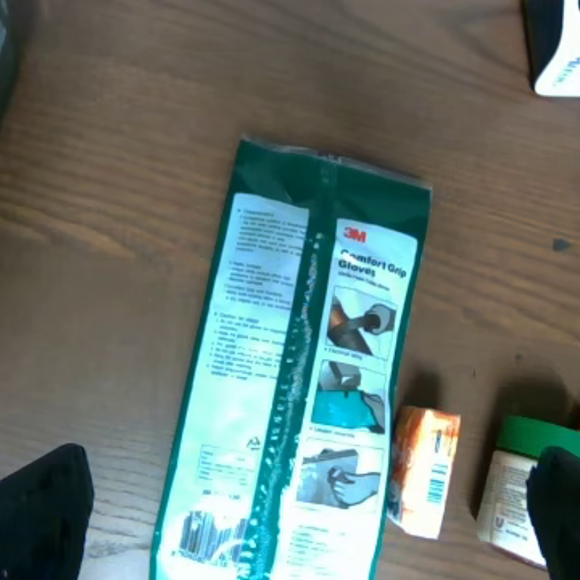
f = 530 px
Input: Which way should I jog the tool to line it up with the small orange box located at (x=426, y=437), left or right? Answer in JSON.
Output: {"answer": "right"}
Input: From the fingertips, how far forward (along the gripper axis) is the small orange box (cm)? Answer in JSON.
Output: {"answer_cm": 17.8}
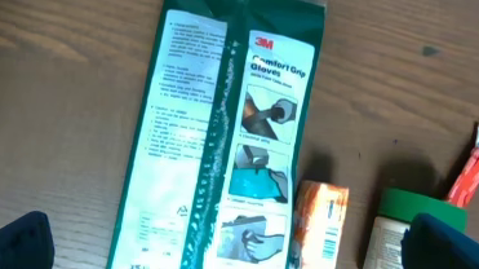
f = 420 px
Input: Which way should I jog the tool to line it up with the small orange box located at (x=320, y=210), left or right? Answer in JSON.
Output: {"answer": "right"}
Input: From the fingertips, how far forward (along the gripper axis) is the small orange box (cm)? Answer in JSON.
Output: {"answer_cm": 17.7}
